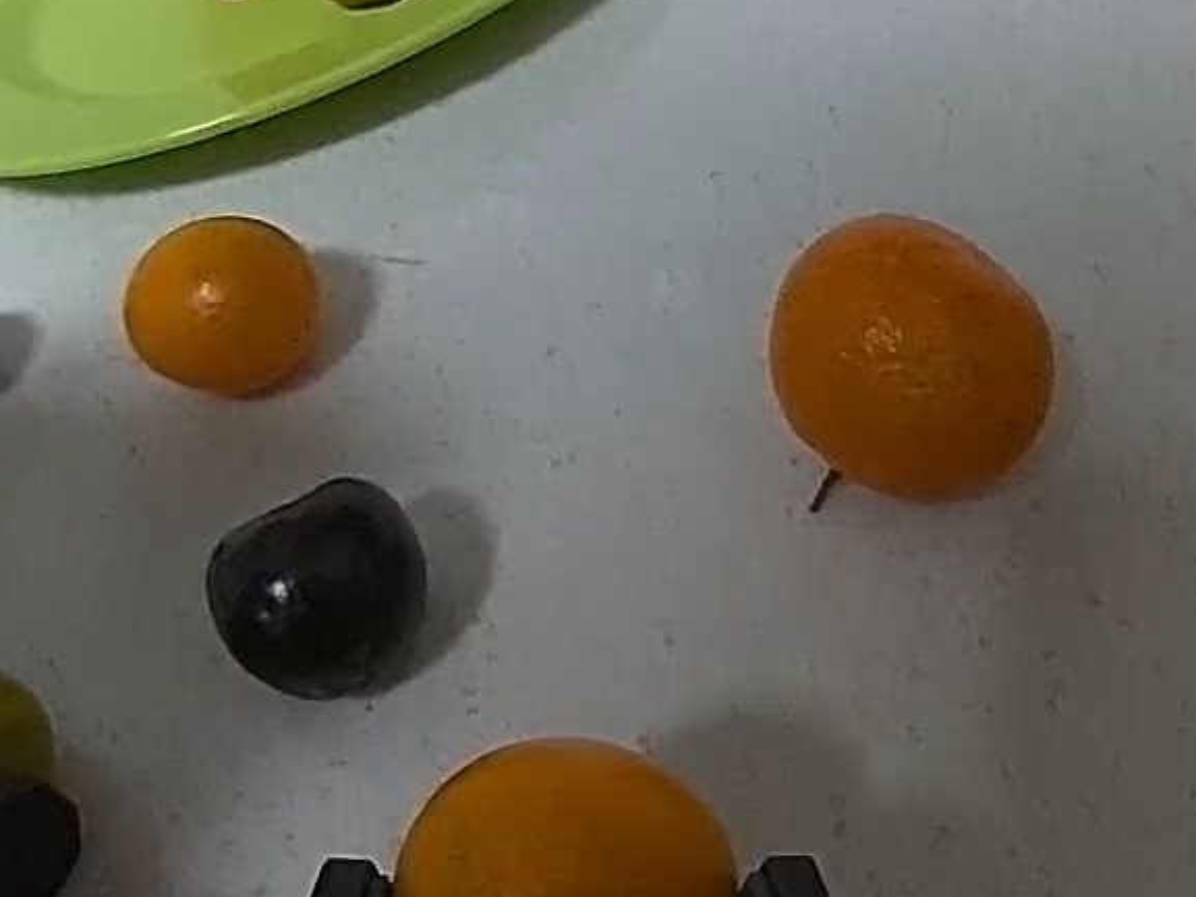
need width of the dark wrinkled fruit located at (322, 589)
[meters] about 0.030 m
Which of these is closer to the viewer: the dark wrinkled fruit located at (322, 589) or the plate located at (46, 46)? the dark wrinkled fruit
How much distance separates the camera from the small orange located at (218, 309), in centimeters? about 20.3 cm
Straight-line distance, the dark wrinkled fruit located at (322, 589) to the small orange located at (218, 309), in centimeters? about 6.3 cm
